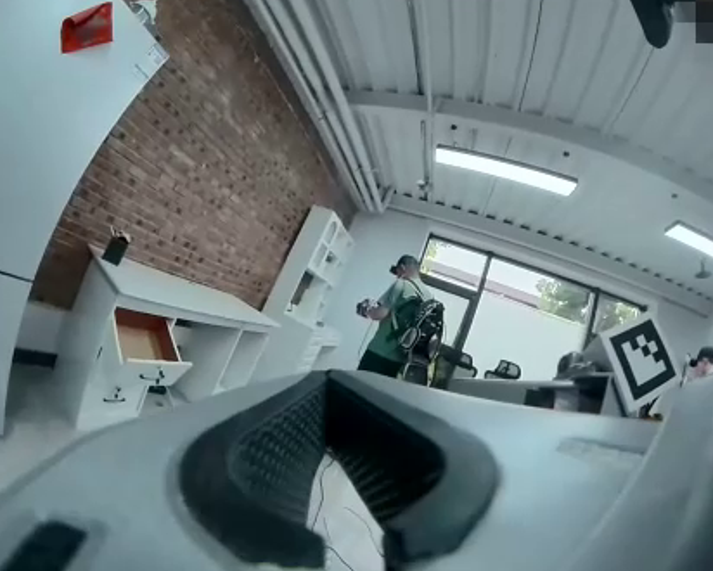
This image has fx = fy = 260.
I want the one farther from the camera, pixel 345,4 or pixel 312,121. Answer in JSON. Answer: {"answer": "pixel 312,121"}
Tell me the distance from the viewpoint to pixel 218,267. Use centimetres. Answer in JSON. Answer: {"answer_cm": 188}
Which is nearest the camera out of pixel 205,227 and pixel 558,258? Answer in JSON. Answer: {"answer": "pixel 205,227"}
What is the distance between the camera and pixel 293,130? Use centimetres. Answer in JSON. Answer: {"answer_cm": 200}
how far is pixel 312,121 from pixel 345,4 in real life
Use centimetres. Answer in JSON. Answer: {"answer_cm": 110}
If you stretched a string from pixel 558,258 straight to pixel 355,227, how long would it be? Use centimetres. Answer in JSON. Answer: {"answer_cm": 288}
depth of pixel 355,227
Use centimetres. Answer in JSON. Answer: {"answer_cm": 381}
